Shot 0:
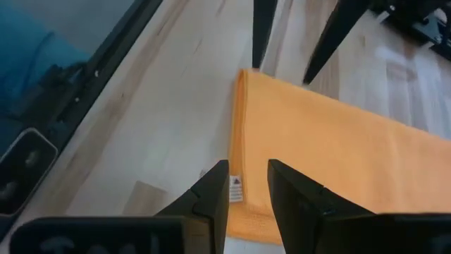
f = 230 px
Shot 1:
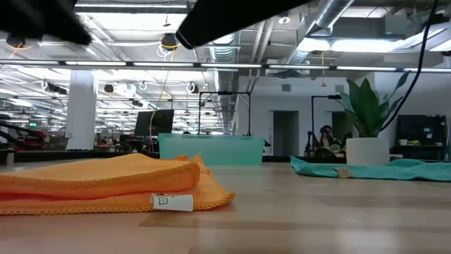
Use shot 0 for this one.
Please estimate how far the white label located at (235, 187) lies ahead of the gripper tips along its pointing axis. 67 mm
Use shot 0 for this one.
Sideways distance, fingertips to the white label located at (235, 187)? Left by 4 mm
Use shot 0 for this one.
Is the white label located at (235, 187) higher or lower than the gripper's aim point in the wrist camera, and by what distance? Down by 58 mm
